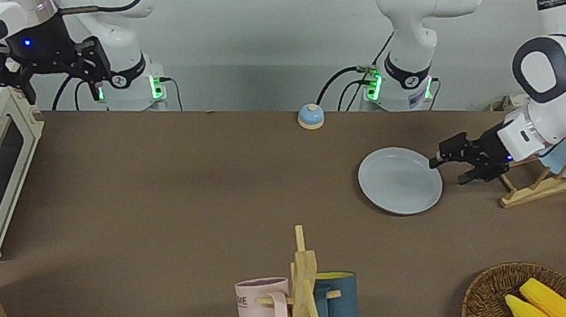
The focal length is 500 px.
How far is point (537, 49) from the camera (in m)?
0.834
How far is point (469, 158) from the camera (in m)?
0.980
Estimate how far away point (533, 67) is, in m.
0.842
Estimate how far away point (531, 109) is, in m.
0.877
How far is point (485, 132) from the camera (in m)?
0.955
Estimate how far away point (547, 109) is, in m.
0.853
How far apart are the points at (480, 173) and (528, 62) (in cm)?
24.9
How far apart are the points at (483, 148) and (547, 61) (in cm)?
18.9
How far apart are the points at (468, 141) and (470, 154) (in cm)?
3.0
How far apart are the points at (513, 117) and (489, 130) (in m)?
0.060
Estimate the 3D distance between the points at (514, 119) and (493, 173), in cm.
16.8
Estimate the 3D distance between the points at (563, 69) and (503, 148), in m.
0.167
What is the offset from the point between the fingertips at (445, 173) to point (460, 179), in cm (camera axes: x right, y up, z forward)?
3.9, -1.1, 1.6
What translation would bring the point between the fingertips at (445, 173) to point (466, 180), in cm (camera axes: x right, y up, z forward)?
4.6, -1.4, 0.2
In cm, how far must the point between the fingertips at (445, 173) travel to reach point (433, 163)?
5.5
